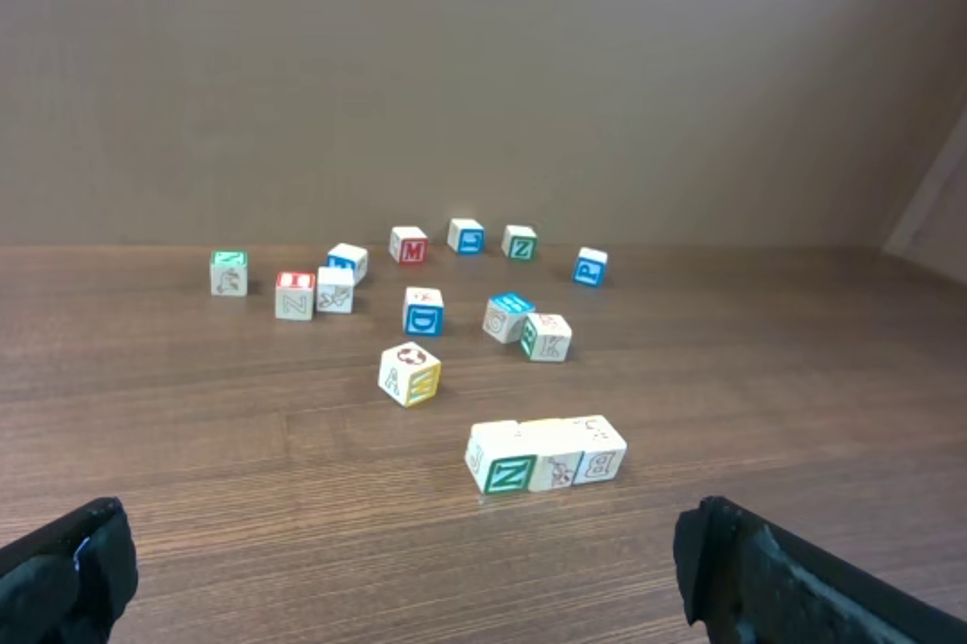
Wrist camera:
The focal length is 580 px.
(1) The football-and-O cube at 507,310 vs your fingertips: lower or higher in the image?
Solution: higher
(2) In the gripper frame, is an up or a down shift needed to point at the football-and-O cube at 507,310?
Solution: down
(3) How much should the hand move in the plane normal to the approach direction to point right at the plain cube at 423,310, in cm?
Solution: 0.7 cm to the right, 13.0 cm down
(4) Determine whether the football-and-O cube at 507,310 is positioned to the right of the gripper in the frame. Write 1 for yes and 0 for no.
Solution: 1
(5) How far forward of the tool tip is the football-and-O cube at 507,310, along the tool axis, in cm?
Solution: 37.2 cm
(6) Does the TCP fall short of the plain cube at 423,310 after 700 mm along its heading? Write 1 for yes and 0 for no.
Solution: 0
